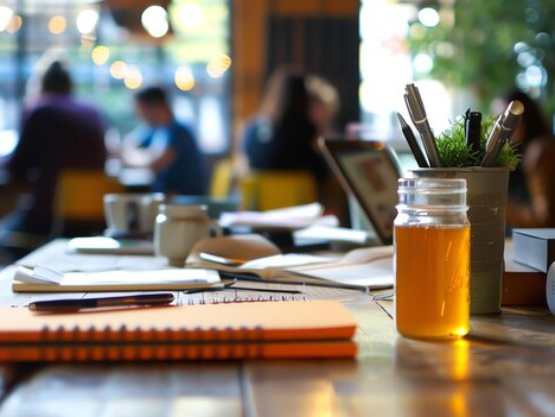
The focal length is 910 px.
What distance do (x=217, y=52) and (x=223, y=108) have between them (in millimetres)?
451

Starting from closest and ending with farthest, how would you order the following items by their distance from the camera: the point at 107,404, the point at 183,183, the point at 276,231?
the point at 107,404
the point at 276,231
the point at 183,183

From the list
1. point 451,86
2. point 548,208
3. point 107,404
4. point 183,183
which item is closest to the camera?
point 107,404

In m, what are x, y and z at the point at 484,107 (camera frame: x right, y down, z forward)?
(1.46, -0.71, 6.44)

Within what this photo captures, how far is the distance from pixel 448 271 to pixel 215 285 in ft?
1.57

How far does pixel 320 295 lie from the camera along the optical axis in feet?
4.32

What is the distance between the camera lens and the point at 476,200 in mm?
1140

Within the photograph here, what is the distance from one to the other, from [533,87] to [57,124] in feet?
10.7

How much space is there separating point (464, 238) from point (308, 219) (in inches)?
53.3

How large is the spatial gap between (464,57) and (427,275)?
5.80m

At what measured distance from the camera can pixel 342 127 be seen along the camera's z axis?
24.1 feet

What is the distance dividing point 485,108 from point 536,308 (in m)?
5.38

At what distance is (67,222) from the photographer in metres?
4.17

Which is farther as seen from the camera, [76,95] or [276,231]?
[76,95]

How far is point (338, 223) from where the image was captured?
2.40 meters

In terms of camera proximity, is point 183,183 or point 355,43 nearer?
point 183,183

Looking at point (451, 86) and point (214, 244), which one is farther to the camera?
point (451, 86)

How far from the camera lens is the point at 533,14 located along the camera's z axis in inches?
236

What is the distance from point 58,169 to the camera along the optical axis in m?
4.66

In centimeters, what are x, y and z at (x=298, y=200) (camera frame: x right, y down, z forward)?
(11, -4, 474)

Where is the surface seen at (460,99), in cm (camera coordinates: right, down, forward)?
(154, -92, 768)

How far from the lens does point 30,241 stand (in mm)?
4441

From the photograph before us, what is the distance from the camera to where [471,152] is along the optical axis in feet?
3.77
